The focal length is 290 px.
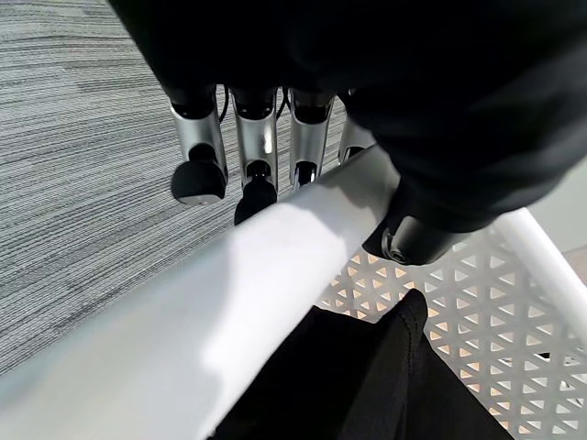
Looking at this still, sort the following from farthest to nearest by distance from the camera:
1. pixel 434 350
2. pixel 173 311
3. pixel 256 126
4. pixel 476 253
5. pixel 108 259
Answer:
pixel 108 259 > pixel 434 350 > pixel 476 253 > pixel 256 126 > pixel 173 311

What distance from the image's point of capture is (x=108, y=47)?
2.420 ft

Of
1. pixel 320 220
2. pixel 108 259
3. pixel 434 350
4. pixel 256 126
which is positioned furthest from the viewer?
pixel 108 259

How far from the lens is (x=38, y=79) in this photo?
1.969 feet

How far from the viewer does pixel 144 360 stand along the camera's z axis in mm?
55

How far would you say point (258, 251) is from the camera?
77 millimetres

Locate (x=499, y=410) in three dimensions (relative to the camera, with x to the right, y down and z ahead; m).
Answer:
(0.148, 0.128, 0.208)

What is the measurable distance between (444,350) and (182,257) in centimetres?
53.5

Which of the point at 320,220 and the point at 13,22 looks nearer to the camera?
the point at 320,220

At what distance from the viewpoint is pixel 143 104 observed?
2.373 feet

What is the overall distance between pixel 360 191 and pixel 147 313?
0.257 ft

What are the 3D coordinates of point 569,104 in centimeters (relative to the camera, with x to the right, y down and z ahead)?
(5.0, -2.4, 5.2)

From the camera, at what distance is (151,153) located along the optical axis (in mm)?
675

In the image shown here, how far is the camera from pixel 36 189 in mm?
514

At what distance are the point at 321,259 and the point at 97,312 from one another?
0.546 m

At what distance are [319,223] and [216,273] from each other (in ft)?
0.118

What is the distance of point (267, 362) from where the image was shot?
107mm

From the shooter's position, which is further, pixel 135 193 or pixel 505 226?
pixel 135 193

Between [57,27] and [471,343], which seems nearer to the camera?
[471,343]

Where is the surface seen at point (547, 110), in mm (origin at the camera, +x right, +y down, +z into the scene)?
(47, -24, 53)

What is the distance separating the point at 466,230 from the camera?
0.099 meters

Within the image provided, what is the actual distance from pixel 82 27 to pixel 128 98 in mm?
234

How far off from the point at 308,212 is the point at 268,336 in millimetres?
39
